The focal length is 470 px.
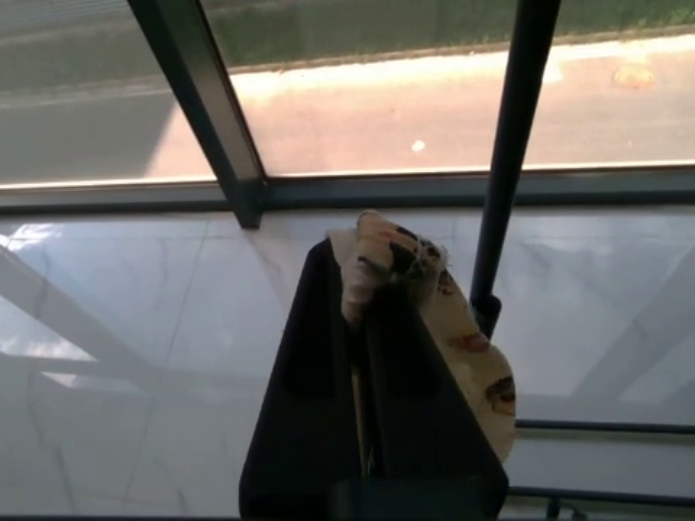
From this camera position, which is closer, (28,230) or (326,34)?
(326,34)

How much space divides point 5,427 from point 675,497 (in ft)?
5.21

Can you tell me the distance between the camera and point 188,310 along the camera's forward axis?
132.7cm

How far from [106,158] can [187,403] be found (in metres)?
0.92

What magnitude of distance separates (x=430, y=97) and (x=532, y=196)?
40.4 cm

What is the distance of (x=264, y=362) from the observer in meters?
1.21

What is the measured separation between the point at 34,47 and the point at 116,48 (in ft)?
0.78

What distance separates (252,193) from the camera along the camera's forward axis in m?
1.45

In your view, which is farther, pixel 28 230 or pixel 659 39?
pixel 28 230

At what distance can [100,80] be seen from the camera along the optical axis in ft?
4.19

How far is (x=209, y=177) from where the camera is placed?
5.088 ft

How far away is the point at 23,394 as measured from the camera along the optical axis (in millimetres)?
1222

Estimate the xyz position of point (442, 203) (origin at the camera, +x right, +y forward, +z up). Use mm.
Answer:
(276, 1437, 169)

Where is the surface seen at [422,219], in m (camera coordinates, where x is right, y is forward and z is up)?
(0.213, 1.416, 0.120)

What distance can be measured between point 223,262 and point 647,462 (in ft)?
3.77

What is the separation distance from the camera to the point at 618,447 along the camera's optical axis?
3.563 feet

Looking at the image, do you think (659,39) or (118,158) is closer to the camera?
(659,39)

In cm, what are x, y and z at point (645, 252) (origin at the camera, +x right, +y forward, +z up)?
(75.8, 128.6, 2.0)

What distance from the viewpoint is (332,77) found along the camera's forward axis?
4.099 feet

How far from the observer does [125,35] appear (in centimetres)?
114.8

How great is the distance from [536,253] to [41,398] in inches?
55.18
